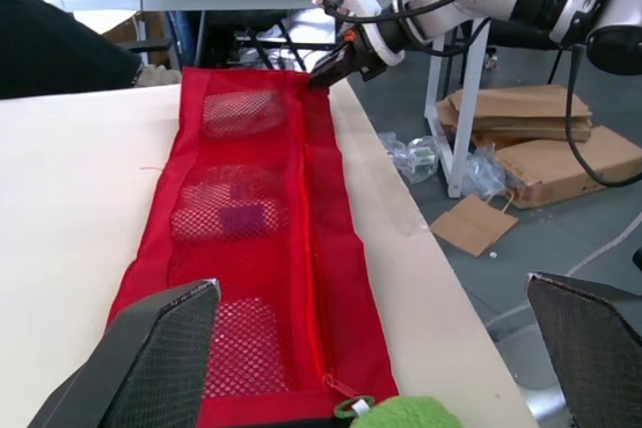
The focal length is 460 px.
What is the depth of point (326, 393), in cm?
25.4
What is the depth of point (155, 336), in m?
0.071
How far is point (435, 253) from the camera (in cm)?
34.4
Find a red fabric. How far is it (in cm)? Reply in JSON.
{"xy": [252, 211], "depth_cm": 36.8}
